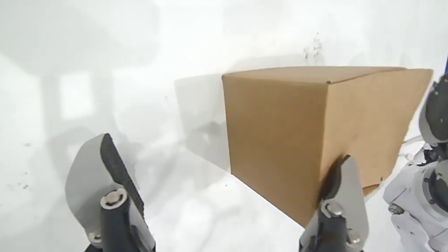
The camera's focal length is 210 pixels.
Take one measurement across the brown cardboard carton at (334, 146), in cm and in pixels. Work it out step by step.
Real size: about 11.4 cm
Endpoints: (229, 146), (400, 146)
Apparent size = 400 - 229 = 171 px
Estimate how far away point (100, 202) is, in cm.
7.6
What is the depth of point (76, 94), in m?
0.104
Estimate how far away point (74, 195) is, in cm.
8.0
